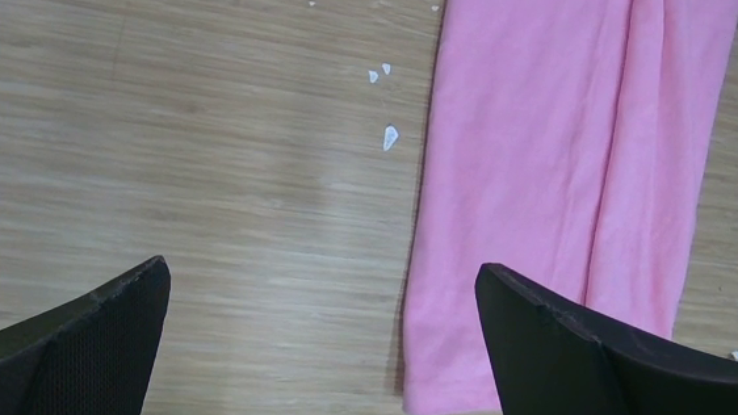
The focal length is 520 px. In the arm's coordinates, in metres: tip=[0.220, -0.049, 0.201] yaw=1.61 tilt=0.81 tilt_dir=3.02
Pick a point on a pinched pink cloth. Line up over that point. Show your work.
Pinched pink cloth: pixel (592, 5)
Going straight down, the gripper lands at: (278, 214)
Gap right in the image ≈ 0.218 m
Gap up in the image ≈ 0.145 m
Image right, in the arm's axes = (cos(yaw), sin(yaw)) = (cos(1.61), sin(1.61)) = (-0.039, 0.999)
Image up, in the arm's axes = (-sin(yaw), cos(yaw)) = (-0.999, -0.039)
Move = gap right × image right + gap up × image up = 0.218 × (-0.039, 0.999) + 0.145 × (-0.999, -0.039) = (-0.153, 0.212) m
New position = tip + move = (0.220, -0.049) + (-0.153, 0.212) = (0.067, 0.163) m
Length of the move = √((-0.153)² + 0.212²) = 0.261 m
Already lined up (within 0.02 m)? 0.261 ≥ 0.02, so no
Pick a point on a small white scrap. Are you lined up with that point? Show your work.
Small white scrap: pixel (391, 134)
Going straight down, the gripper lands at: (278, 214)
Gap right in the image ≈ 0.075 m
Gap up in the image ≈ 0.053 m
Image right, in the arm's axes = (cos(yaw), sin(yaw)) = (cos(1.61), sin(1.61)) = (-0.039, 0.999)
Image up, in the arm's axes = (-sin(yaw), cos(yaw)) = (-0.999, -0.039)
Move = gap right × image right + gap up × image up = 0.075 × (-0.039, 0.999) + 0.053 × (-0.999, -0.039) = (-0.056, 0.073) m
New position = tip + move = (0.220, -0.049) + (-0.056, 0.073) = (0.164, 0.024) m
Length of the move = √((-0.056)² + 0.073²) = 0.092 m
Lined up (within 0.02 m)? 0.092 ≥ 0.02, so no
